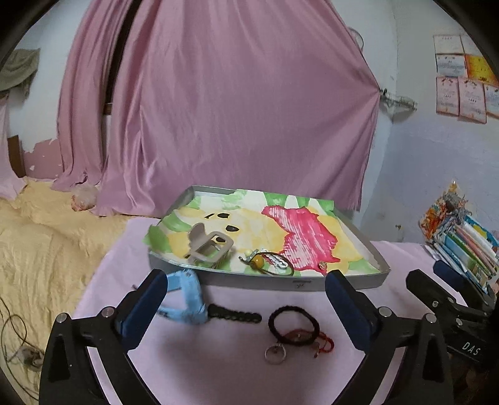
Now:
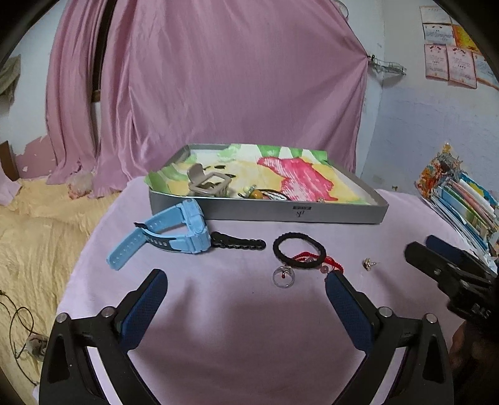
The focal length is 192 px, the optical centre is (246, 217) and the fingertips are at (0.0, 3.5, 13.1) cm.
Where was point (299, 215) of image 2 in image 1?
[298, 286]
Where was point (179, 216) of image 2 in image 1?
[177, 283]
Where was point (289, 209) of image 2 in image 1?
[288, 282]
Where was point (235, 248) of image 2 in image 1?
[231, 320]
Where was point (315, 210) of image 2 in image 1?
[315, 283]
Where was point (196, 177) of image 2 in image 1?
[197, 239]
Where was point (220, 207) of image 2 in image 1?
[218, 277]
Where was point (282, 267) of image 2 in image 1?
[275, 344]
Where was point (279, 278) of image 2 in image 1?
[272, 354]
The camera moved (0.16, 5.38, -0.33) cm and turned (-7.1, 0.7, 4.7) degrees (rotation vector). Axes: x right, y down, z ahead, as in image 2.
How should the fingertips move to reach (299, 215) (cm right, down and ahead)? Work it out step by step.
In image 1: (298, 286)
Lens distortion: too large to triangulate
Depth by eye: about 22.7 cm
Right of the camera = (x - centre x) * depth / focal length = (299 - 246) * 22.7 / 192 = 6.3 cm
Down from the camera = (y - centre y) * depth / focal length = (215 - 217) * 22.7 / 192 = -0.2 cm
From the fingertips = (right, down, depth) - fingertips = (6.3, -0.2, 22.7) - (0.0, 3.5, 13.1) = (6.3, -3.7, 9.6) cm
Between the fingers? no
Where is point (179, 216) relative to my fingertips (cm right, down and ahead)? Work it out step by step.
In image 1: (177, 283)
Lens distortion: too large to triangulate
Depth by eye: about 19.7 cm
Right of the camera: about -7.3 cm
Down from the camera: about 0.0 cm
From the fingertips = (right, down, depth) - fingertips = (-7.3, 0.0, 19.7) - (0.0, 3.5, 13.1) = (-7.3, -3.5, 6.6) cm
Between the fingers? no
